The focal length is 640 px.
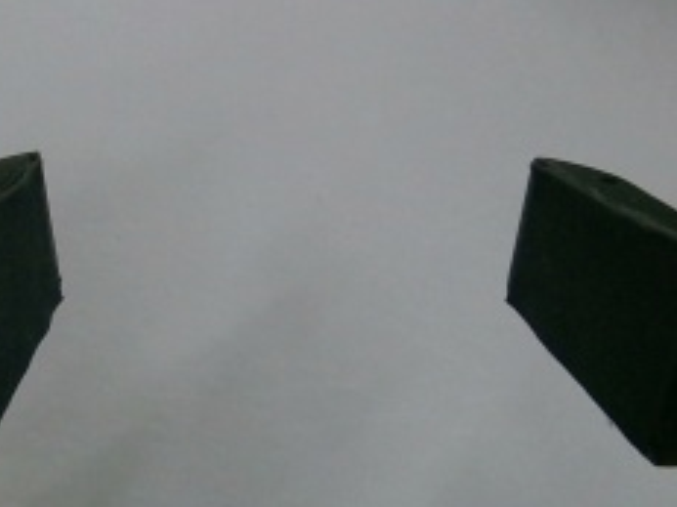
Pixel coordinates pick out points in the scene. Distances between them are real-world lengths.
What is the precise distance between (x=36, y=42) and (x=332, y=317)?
5.41 inches

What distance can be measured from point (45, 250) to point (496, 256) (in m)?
0.141

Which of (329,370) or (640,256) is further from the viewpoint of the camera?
(329,370)

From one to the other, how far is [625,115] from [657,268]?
0.657 feet

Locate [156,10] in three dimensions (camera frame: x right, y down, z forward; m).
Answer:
(-0.068, -0.091, 0.229)

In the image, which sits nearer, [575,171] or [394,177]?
[575,171]

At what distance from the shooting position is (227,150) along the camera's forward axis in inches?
7.74

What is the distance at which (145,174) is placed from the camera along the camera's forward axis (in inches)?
7.19

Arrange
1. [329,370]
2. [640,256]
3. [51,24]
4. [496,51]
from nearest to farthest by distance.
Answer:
1. [640,256]
2. [329,370]
3. [51,24]
4. [496,51]

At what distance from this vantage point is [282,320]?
16.7 cm

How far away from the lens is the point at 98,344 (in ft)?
0.487

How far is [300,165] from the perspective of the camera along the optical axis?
0.662 feet

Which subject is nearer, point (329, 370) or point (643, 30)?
point (329, 370)

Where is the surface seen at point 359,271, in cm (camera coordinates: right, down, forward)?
(0.5, 0.5, 18.4)

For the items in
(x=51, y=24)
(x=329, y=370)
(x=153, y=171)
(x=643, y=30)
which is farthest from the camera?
(x=643, y=30)

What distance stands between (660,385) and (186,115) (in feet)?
0.520

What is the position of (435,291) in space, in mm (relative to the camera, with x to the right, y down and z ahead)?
(27, 11, 187)

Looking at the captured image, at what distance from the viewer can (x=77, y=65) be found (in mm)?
201

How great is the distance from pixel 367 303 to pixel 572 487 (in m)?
0.067

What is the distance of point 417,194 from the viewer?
8.19 inches

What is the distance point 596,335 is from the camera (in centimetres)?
9.5

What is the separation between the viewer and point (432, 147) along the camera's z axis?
0.223 meters

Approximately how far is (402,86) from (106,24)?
109 millimetres
